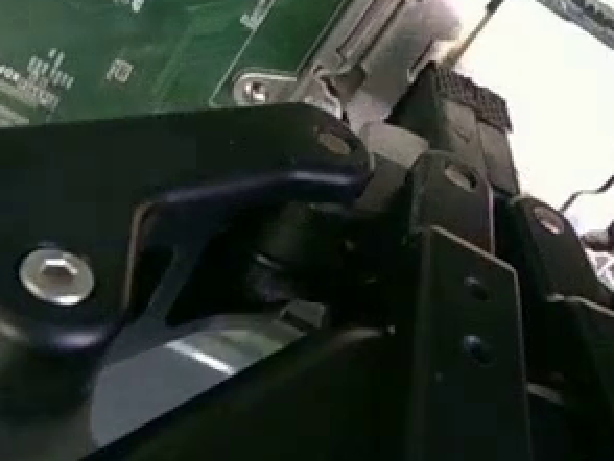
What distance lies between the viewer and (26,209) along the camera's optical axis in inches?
3.23

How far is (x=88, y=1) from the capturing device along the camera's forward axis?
16.6 centimetres

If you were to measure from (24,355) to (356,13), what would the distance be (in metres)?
0.107

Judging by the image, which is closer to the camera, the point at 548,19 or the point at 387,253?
the point at 387,253

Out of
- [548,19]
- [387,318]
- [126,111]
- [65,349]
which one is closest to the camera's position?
[65,349]

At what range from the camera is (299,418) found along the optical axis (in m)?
0.078

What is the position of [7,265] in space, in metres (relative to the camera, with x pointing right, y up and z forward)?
(-0.026, -0.003, 0.076)

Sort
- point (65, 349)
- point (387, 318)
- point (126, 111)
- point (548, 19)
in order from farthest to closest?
point (126, 111)
point (548, 19)
point (387, 318)
point (65, 349)

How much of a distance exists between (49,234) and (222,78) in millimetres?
98

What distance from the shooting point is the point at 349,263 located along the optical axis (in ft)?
0.382

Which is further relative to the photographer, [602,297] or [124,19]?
[124,19]

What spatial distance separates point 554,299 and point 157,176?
2.06 inches

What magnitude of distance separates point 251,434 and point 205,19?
0.110 m

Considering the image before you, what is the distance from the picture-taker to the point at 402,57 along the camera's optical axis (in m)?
0.160

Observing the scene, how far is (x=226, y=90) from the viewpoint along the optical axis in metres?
0.175

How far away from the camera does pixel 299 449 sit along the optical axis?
0.075m

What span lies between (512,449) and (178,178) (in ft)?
0.153

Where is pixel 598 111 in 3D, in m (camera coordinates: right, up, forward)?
(0.059, 0.024, 0.162)

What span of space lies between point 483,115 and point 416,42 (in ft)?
0.069

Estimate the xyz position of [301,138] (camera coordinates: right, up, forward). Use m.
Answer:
(-0.001, 0.013, 0.113)

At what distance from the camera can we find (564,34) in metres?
0.153

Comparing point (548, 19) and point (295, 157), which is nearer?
point (295, 157)

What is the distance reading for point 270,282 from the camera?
0.112 metres
